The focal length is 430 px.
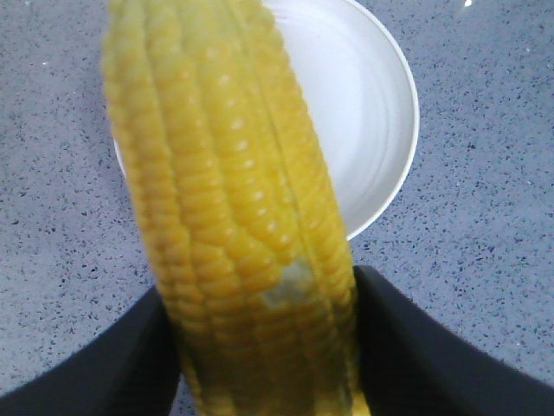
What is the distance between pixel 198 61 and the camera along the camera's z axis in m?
0.080

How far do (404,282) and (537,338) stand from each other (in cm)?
8.6

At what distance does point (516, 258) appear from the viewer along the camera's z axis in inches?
10.89

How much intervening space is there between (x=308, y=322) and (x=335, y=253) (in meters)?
0.016

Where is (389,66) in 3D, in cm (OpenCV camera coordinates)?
(8.2, -8.3, 28.6)

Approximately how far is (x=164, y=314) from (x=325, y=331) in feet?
0.116

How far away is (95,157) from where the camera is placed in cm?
29.7

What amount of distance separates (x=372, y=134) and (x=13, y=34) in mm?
273

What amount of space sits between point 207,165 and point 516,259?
0.264 metres

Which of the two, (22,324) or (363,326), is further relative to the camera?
(22,324)

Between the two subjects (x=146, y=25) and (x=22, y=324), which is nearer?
(x=146, y=25)

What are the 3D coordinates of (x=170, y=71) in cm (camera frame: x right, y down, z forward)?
(-1.8, -2.2, 8.0)

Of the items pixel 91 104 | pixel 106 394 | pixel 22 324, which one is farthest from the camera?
pixel 91 104

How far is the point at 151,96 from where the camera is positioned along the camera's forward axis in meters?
0.081

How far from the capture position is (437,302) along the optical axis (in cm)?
27.2

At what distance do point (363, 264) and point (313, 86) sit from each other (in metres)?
0.126

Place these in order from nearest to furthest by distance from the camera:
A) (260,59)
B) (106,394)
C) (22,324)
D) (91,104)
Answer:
(106,394), (260,59), (22,324), (91,104)

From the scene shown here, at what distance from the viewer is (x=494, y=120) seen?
0.972 ft

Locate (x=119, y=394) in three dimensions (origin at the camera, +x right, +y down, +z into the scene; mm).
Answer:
(-23, 32, 67)

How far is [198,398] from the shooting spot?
94 millimetres

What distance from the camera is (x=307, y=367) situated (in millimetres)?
91

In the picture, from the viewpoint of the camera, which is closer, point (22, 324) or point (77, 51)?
point (22, 324)

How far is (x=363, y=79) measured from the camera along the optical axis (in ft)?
0.964
